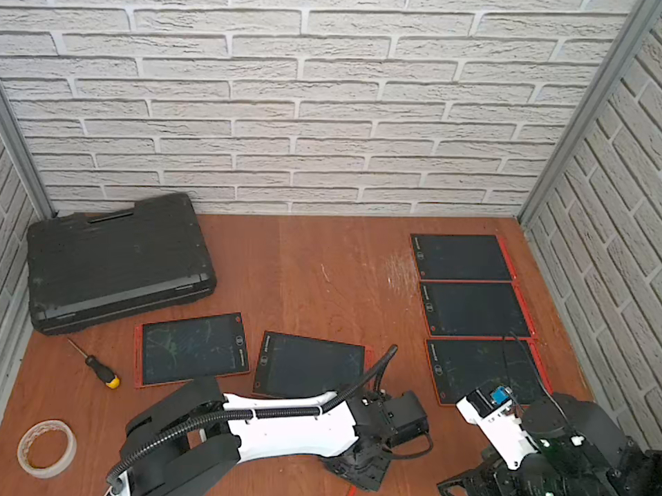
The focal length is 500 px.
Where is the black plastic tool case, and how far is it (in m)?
(151, 253), 1.080 m
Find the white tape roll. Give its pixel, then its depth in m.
(37, 427), 0.879 m
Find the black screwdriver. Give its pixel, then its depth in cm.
(112, 381), 93.3 cm
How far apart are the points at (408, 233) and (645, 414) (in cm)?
56.7
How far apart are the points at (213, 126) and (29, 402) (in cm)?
66.3
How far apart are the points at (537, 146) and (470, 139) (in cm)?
15.4
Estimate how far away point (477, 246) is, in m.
1.187
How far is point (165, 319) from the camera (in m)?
1.039
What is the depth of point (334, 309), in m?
1.065
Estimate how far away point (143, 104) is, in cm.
103.9
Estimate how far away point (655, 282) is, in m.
0.861
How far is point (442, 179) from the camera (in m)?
1.196
